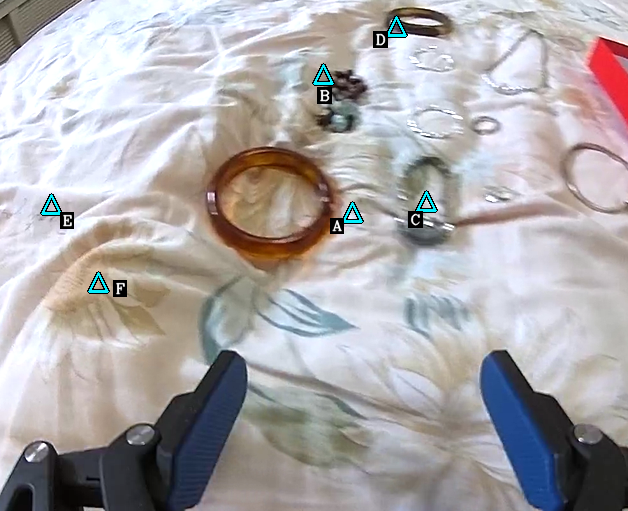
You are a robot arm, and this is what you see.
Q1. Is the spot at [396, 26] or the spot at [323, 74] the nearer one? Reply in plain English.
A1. Of the spot at [396, 26] and the spot at [323, 74], the lower depth value goes to the spot at [323, 74].

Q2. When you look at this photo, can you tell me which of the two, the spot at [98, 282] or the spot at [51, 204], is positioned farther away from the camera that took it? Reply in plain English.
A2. Comparing the spot at [98, 282] with the spot at [51, 204], the object at greater depth is the spot at [51, 204].

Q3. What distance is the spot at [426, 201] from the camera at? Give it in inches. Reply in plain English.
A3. The distance from the camera to the spot at [426, 201] comes out to 8.8 in.

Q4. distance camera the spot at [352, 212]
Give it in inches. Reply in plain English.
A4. The spot at [352, 212] sits 8.8 in from the camera.

